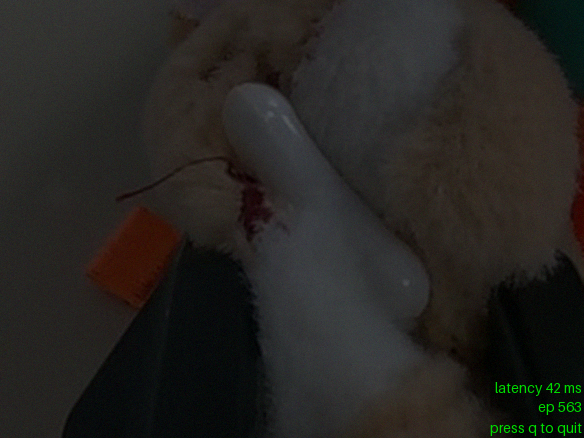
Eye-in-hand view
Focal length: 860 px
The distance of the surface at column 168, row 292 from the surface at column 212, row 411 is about 1.3 centimetres.
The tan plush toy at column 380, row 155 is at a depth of 7.5 centimetres.
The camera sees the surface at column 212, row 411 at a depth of 6.0 centimetres.
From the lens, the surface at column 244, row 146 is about 7.7 centimetres away.
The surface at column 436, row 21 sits 7.9 centimetres from the camera.
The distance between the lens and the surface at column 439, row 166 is 7.2 centimetres.
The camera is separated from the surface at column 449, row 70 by 7.7 centimetres.
